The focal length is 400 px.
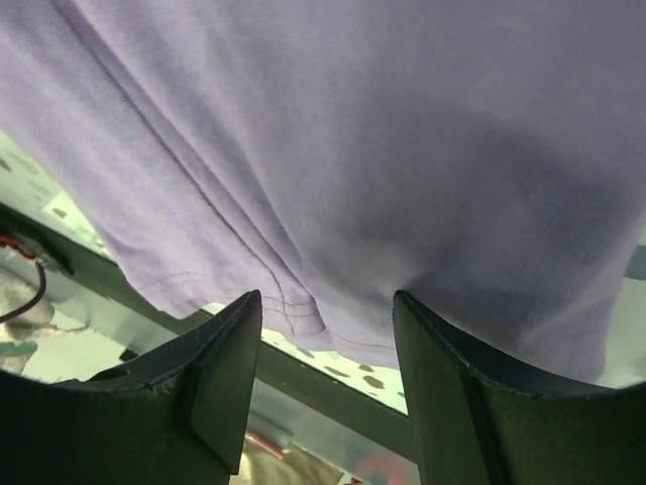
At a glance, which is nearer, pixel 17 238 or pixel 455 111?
pixel 455 111

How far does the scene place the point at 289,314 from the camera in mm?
188

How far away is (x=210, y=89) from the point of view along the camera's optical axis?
112 mm

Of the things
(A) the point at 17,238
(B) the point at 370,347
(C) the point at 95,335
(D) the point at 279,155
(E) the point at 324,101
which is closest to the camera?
(E) the point at 324,101

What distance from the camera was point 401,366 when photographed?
131 mm

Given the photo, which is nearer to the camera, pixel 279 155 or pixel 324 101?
pixel 324 101

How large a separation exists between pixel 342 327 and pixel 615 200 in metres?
0.12

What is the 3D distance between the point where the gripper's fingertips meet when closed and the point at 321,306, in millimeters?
24

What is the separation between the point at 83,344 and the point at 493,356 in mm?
963

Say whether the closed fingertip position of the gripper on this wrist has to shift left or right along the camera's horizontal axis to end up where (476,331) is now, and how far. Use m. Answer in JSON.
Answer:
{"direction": "right", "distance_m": 0.050}

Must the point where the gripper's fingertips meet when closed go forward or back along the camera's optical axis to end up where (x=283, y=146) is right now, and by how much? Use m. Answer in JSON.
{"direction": "back", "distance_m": 0.035}

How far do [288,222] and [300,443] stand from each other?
1.916 feet

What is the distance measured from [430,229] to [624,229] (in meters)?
0.04

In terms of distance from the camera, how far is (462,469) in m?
0.07

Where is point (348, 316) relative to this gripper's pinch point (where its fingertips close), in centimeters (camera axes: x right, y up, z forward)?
(0.9, -1.1, 1.9)

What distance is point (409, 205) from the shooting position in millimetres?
110

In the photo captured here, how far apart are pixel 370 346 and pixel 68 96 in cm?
15.6

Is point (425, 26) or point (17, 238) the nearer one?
point (425, 26)

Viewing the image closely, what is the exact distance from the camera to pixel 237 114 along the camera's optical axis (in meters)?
0.11

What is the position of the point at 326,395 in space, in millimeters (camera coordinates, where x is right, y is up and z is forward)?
(-4, -118, 319)

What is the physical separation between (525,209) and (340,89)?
5.2 centimetres

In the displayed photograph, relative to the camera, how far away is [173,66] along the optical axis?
11.1 centimetres

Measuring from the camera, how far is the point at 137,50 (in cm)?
11.0

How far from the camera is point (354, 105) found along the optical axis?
9.3 cm

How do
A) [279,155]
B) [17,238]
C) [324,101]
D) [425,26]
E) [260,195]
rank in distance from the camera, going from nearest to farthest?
[425,26]
[324,101]
[279,155]
[260,195]
[17,238]

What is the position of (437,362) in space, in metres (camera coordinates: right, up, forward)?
(0.024, -0.025, 0.087)

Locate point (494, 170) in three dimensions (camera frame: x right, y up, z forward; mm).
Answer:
(37, 18, 90)
